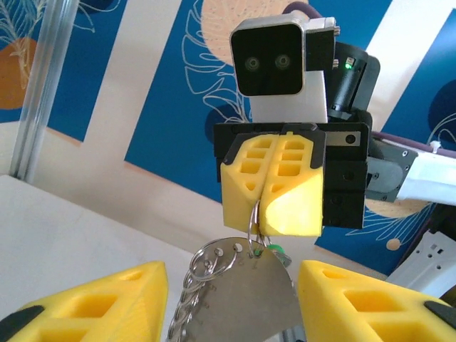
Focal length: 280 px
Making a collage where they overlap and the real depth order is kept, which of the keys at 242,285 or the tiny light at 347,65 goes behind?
The tiny light.

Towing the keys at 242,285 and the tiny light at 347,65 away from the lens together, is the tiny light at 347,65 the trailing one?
No.

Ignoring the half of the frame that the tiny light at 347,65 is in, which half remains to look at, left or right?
Left.

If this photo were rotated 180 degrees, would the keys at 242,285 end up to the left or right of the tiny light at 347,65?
Right.

